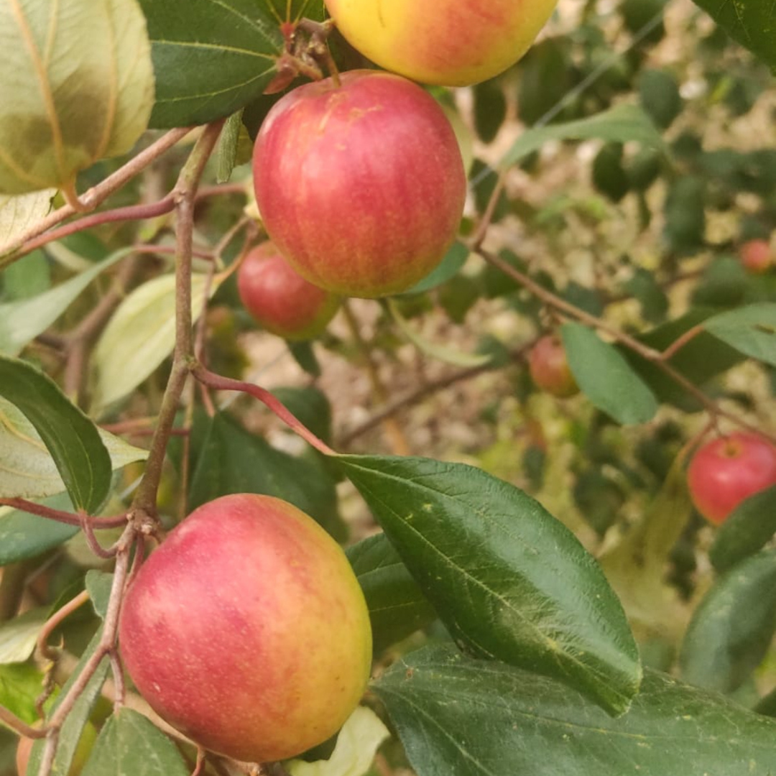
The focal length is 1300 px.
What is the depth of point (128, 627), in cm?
17.9
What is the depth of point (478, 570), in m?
0.177
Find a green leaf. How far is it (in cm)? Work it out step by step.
Pixel: (501, 572)
Edges: (338, 455), (636, 688)
Apparent span = sqrt((636 - 338)^2 + (688 - 455)^2) = 378 px
Actual span ≈ 5.1 cm
Depth = focal length * actual span / apparent span = 1300 * 5.1 / 378 = 17.5 cm
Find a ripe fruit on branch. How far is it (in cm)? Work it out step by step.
Pixel: (249, 629)
Edges: (207, 503), (291, 754)
Apparent span = sqrt((291 - 207)^2 + (754 - 503)^2) = 265 px
Actual span ≈ 3.6 cm
Depth = focal length * actual span / apparent span = 1300 * 3.6 / 265 = 17.7 cm
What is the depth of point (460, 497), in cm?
18.0
